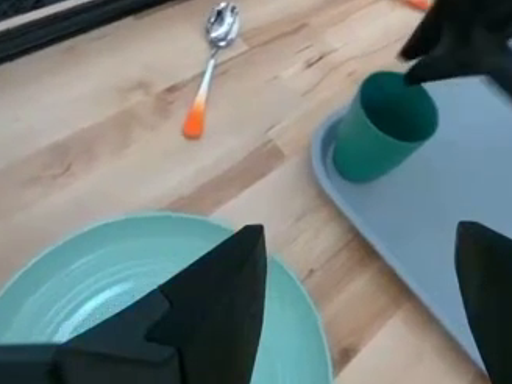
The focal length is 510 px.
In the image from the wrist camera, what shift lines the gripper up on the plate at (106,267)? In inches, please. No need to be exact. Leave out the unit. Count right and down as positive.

(-7, +6)

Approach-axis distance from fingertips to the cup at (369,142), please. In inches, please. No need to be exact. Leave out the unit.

13

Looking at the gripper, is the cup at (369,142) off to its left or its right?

right

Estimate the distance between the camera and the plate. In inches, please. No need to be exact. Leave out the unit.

15

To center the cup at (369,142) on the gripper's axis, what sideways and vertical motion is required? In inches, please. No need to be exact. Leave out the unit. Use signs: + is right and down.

(+1, +3)

